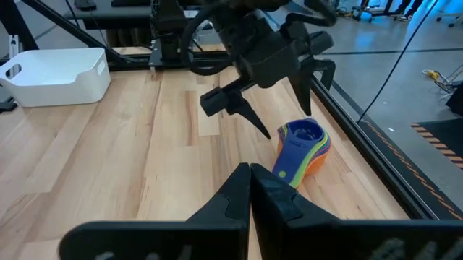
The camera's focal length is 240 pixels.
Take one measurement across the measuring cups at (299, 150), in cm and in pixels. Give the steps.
Actual size ≈ 8.0 cm
Opposite edges: (278, 135), (321, 165)
Size in the image = √((321 - 278)² + (165 - 135)²) = 52 px
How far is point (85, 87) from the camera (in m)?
0.510
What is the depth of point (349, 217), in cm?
33.3
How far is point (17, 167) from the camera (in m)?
0.393
